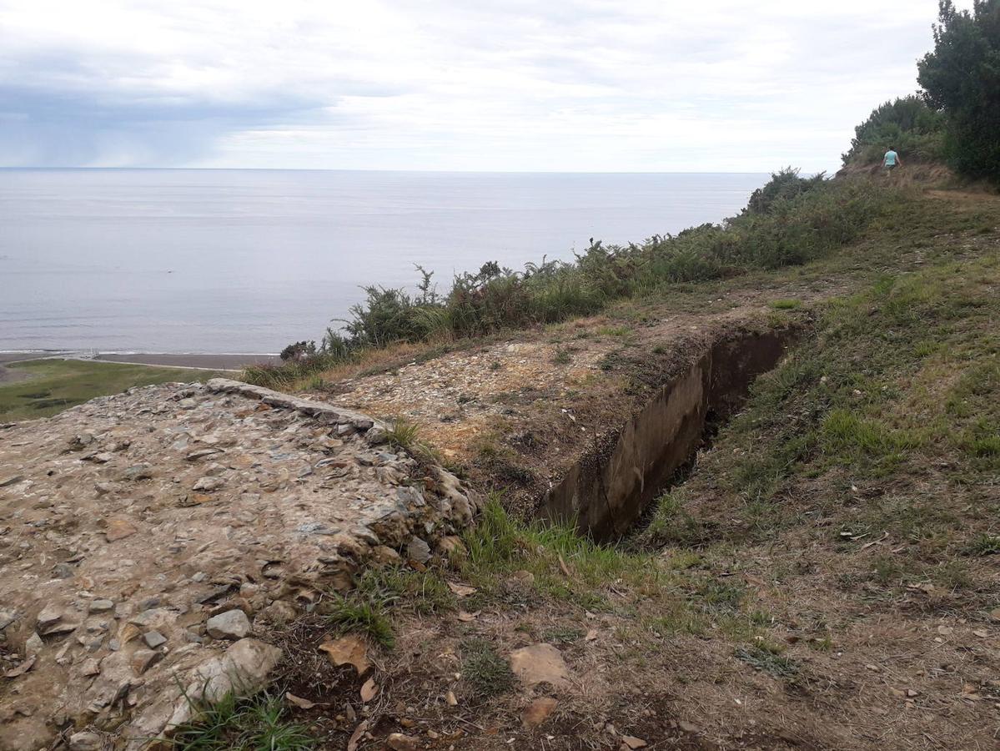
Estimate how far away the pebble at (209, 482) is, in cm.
416.8
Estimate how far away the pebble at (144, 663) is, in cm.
279.7
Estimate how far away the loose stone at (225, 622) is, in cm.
298.4
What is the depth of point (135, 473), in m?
4.36
